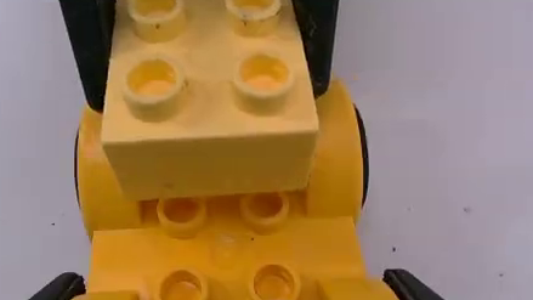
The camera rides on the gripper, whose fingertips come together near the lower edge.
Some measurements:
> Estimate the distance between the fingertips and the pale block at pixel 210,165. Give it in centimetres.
Roughly 3.5 centimetres.
